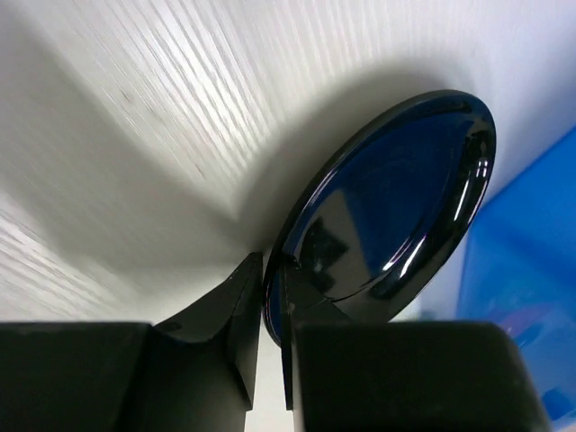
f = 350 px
what's the gap in depth from the point at (x=55, y=142) to the point at (x=439, y=231)
12.1 centimeters
Distance from the point at (x=232, y=328) to the point at (x=267, y=313)?
7.5 centimeters
Report the depth value at the point at (x=221, y=152).
11.6 centimeters
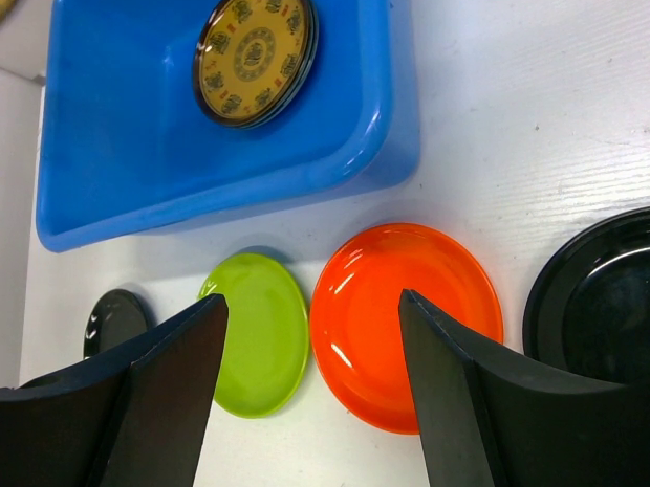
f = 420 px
what's the gap in depth from the point at (x=377, y=35) to the point at (x=84, y=154)
23.6 centimeters
Distance from the point at (x=84, y=154) to the point at (x=359, y=265)?
33.0 centimeters
Report the depth value at the point at (x=247, y=103).
40.5 centimeters
